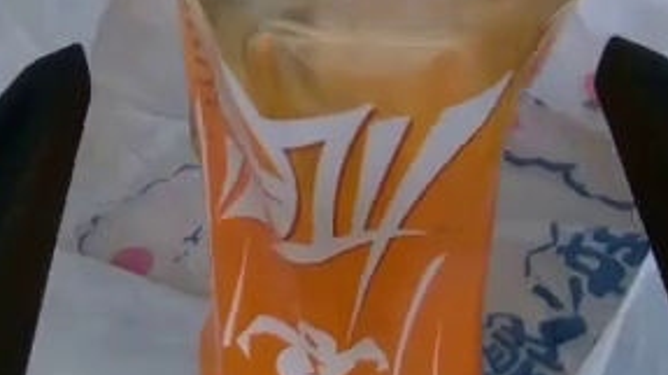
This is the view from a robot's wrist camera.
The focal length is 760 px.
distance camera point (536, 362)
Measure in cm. 21cm
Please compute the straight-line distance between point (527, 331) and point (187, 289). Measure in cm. 9cm
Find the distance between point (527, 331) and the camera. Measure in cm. 22cm
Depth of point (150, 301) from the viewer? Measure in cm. 21cm
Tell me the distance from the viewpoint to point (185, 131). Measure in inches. 10in
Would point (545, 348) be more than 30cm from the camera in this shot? nope
